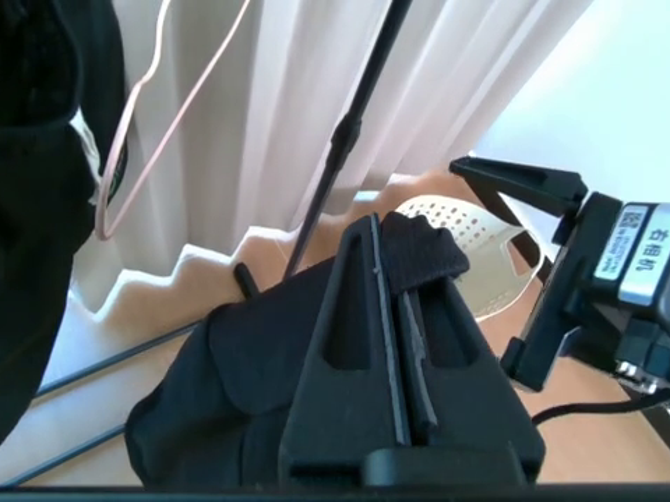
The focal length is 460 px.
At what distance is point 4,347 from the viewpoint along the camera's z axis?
406mm

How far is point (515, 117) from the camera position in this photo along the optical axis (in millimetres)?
1487

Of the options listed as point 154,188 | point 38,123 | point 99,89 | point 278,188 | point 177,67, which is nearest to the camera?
point 38,123

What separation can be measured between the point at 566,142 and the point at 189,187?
43.33 inches

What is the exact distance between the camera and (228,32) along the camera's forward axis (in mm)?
703

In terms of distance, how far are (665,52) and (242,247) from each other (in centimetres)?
123.0

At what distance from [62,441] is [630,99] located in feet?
5.37

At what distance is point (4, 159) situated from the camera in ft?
1.01

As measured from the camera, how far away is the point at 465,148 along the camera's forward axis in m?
1.66

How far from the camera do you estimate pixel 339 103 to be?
971 mm

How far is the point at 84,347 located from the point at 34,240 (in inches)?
34.39

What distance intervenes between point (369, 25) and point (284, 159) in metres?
0.40

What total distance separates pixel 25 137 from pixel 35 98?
6.5cm

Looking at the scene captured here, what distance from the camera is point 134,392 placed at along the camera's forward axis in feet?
3.70

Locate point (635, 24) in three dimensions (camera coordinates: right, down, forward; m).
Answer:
(0.758, -0.572, 1.119)

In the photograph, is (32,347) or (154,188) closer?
(32,347)

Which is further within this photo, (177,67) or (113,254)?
(113,254)

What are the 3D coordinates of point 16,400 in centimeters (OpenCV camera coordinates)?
(-33.7, 15.9, 48.8)

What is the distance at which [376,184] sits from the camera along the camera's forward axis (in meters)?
1.56

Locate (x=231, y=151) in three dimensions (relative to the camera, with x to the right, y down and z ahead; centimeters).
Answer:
(-21.4, -20.5, 94.4)

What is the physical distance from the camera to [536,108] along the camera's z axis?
55.54 inches

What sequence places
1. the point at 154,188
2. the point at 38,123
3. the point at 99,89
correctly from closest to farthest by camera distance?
the point at 38,123 < the point at 99,89 < the point at 154,188

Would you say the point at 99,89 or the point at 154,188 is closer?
the point at 99,89
